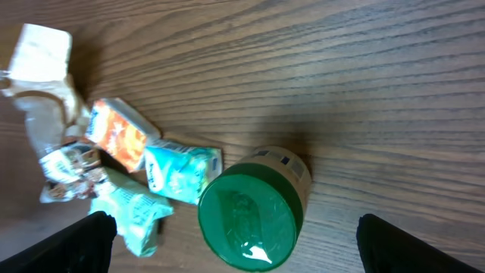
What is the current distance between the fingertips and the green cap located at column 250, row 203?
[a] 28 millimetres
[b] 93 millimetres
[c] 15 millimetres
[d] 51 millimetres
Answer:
[d] 51 millimetres
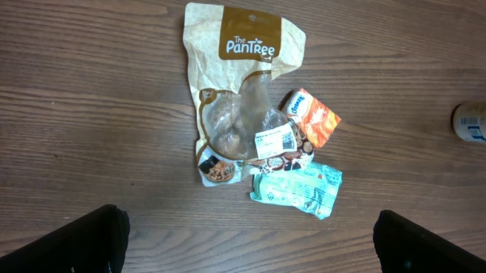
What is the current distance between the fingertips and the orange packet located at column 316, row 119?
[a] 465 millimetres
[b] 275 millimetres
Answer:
[b] 275 millimetres
